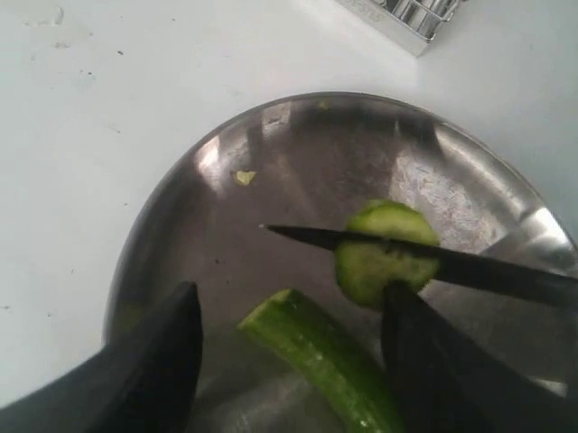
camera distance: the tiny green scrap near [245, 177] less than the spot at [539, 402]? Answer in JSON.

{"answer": false}

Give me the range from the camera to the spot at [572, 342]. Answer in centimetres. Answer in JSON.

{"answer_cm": 24.3}

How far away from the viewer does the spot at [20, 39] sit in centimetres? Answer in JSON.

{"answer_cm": 21.7}

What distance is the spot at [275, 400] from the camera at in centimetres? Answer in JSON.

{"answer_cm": 18.3}

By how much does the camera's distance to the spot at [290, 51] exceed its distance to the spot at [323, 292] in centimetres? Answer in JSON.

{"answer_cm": 5.8}

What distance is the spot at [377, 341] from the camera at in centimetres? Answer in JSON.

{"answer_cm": 21.0}

